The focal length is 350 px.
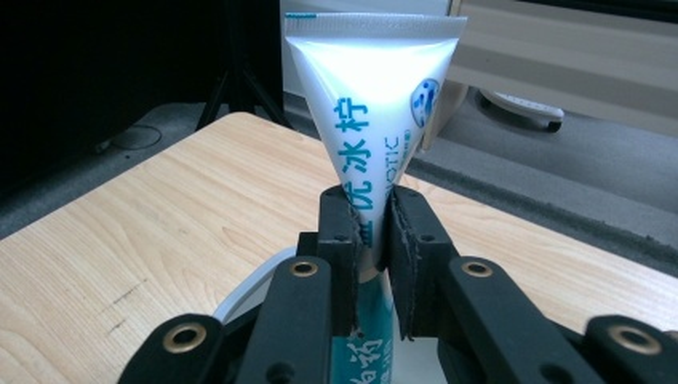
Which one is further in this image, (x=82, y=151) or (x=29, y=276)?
(x=82, y=151)

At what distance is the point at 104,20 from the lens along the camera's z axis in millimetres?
1133

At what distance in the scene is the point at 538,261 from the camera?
0.326 m

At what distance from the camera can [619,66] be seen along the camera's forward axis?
39.30 inches

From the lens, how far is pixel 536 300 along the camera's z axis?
0.294m

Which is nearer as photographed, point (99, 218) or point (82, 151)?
point (99, 218)

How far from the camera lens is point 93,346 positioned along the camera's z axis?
25.4 centimetres

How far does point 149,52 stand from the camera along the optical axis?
51.54 inches

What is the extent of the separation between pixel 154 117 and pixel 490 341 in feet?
6.153

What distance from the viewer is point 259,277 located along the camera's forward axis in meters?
0.172

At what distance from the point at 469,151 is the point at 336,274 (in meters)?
1.537

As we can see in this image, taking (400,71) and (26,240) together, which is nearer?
(400,71)

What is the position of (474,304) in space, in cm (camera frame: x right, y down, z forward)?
(2.3, 1.9, 5.9)

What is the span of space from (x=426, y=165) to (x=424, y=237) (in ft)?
4.529

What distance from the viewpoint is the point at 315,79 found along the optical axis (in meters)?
0.086

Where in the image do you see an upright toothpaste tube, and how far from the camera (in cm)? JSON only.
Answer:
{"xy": [371, 103], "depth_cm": 8.5}

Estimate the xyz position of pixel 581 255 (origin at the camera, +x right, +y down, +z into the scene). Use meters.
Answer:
(0.235, 0.061, 0.334)
